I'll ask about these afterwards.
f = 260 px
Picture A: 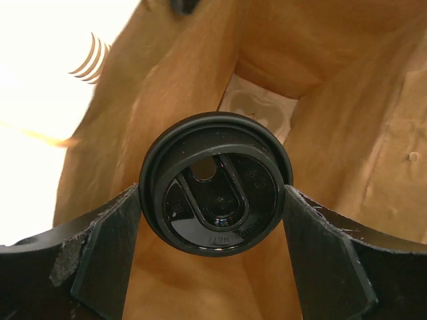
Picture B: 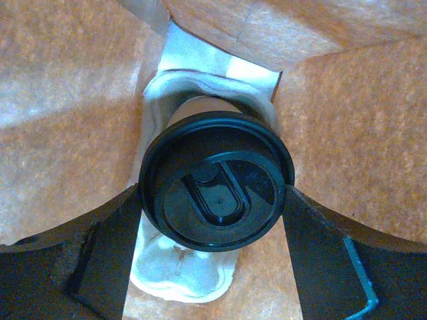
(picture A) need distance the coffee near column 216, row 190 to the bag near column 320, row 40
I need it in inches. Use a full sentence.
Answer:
Going straight from the coffee near column 216, row 190 to the bag near column 320, row 40 covers 7.5 inches.
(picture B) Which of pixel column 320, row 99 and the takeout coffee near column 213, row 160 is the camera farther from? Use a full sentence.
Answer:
Of pixel column 320, row 99 and the takeout coffee near column 213, row 160, the more distant from the viewpoint is pixel column 320, row 99.
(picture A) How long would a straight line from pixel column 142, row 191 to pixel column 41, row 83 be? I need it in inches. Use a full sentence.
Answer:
The real-world distance between pixel column 142, row 191 and pixel column 41, row 83 is approximately 21.8 inches.
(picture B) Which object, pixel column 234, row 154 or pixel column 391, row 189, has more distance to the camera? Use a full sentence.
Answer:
Looking at pixel column 234, row 154 and pixel column 391, row 189, the one further back is pixel column 391, row 189.
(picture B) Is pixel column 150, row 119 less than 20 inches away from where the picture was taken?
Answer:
Yep.
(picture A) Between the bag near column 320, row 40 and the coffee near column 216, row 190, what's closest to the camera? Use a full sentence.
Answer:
The bag near column 320, row 40 and the coffee near column 216, row 190 differ in depth, and the closer of them is the coffee.
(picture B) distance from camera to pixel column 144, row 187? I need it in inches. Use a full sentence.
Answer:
Pixel column 144, row 187 is at a depth of 5.5 inches.
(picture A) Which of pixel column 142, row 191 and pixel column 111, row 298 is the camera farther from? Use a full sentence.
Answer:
Comparing pixel column 111, row 298 and pixel column 142, row 191, the more distant object is pixel column 142, row 191.
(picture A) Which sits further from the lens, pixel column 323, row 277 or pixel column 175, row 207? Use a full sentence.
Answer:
From the camera's viewpoint, the farther of pixel column 175, row 207 and pixel column 323, row 277 is pixel column 175, row 207.
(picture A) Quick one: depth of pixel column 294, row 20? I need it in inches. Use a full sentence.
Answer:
The range from the camera to pixel column 294, row 20 is 9.1 inches.
